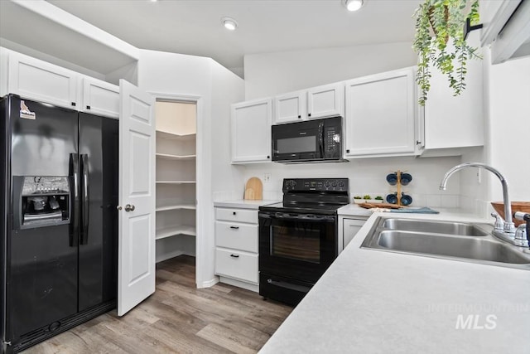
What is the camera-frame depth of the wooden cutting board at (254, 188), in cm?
302.3
